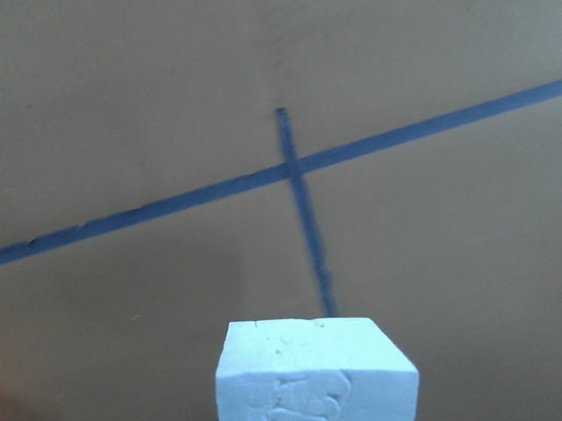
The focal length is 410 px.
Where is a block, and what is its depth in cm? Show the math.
Position in the image: (287, 368)
Edge pixels: (217, 369), (415, 369)
Size in the image = 415 − 217 = 198 px
Actual size ≈ 6.3 cm
Depth = focal length × actual size / size in the image = 410 × 6.3 / 198 = 13.0 cm
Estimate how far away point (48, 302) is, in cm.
24.8
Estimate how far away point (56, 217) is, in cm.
24.8
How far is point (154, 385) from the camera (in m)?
0.253
